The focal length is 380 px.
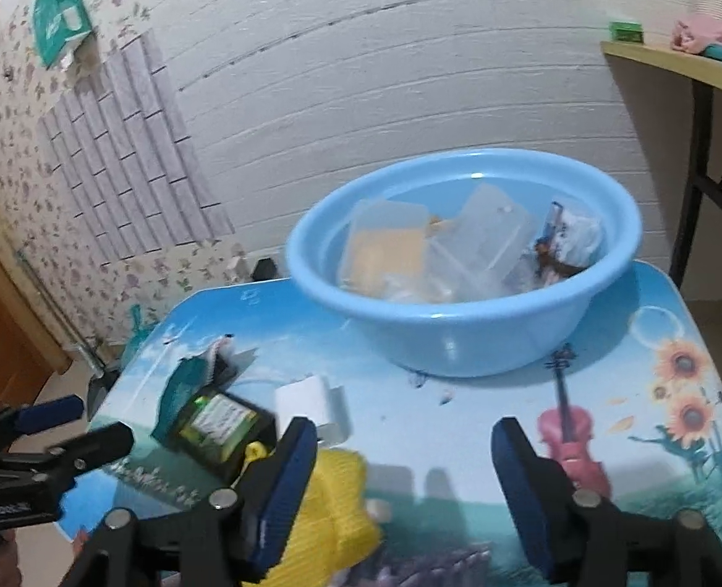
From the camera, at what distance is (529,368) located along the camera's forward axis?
24.1 centimetres

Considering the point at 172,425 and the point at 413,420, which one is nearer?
the point at 413,420

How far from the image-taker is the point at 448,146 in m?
0.702

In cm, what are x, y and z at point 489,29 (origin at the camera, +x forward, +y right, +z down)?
(53.5, 21.2, -48.3)

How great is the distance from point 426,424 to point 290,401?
0.092 meters

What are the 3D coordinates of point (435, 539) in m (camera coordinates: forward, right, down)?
(0.168, 0.037, 0.130)

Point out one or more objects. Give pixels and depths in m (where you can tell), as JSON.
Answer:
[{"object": "cloth", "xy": [321, 526], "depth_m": 0.138}, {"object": "basin", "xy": [463, 333]}]

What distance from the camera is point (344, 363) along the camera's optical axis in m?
0.300

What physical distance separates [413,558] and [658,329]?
0.241m

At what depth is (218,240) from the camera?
97.8cm

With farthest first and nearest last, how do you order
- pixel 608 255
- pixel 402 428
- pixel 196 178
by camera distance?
pixel 196 178 → pixel 402 428 → pixel 608 255

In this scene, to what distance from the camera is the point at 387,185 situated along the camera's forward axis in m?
0.360

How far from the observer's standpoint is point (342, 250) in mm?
320

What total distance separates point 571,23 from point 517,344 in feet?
2.142

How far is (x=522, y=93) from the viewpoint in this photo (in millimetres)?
596

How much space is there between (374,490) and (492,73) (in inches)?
27.18

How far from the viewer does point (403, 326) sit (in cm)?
17.8

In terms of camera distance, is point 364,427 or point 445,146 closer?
point 364,427
